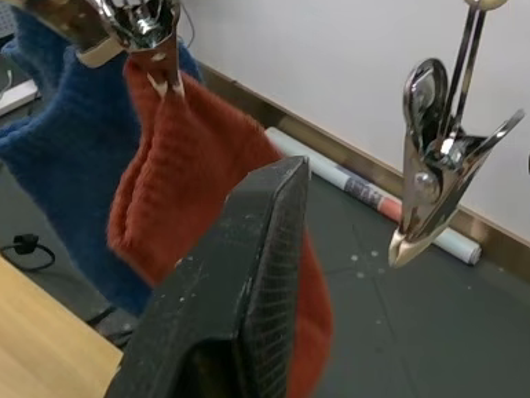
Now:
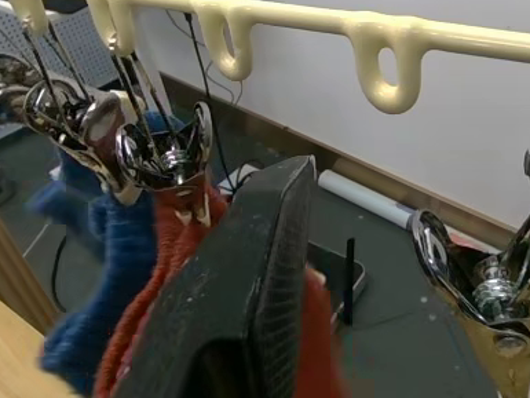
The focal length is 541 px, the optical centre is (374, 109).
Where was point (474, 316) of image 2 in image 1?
moved
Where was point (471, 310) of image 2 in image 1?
moved
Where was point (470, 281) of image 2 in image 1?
moved
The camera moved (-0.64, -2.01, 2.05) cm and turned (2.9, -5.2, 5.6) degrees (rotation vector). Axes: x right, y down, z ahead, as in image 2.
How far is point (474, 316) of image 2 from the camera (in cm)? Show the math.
Match in image 1: it moved, so can't triangulate
Depth by eye ≈ 8.8 cm
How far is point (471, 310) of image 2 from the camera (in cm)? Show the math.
Match in image 1: it moved, so can't triangulate
Depth by eye ≈ 8.9 cm
